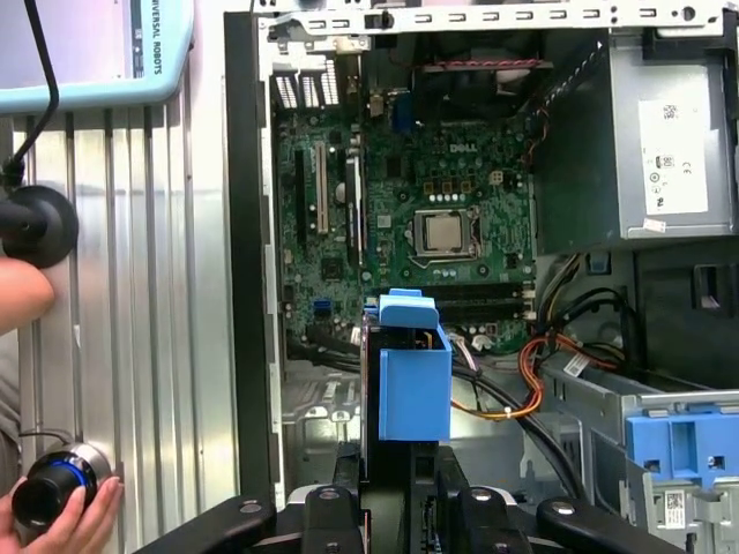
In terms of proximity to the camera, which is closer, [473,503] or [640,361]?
[473,503]

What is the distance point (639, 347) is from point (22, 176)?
626 mm

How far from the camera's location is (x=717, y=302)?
307 mm

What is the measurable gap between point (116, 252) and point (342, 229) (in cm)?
23.1

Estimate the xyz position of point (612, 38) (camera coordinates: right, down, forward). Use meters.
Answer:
(0.166, -0.167, 0.308)

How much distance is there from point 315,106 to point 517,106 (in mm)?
186

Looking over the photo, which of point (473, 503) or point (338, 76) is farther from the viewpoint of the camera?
point (338, 76)

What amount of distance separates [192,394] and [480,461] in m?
0.30

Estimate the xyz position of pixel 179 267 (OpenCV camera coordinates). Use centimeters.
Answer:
(-19.2, -1.6, 45.8)

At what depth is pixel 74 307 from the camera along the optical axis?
458 millimetres

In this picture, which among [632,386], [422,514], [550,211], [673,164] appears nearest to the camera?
[422,514]

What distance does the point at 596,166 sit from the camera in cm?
33.5

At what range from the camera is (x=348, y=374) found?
0.45m

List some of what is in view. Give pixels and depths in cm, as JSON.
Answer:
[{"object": "blue-ringed black knob", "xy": [46, 493], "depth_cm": 40.4}]

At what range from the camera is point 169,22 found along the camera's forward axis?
421 mm

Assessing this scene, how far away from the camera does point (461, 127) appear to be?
45.1 cm

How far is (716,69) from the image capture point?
0.31 m

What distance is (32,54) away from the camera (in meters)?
0.43
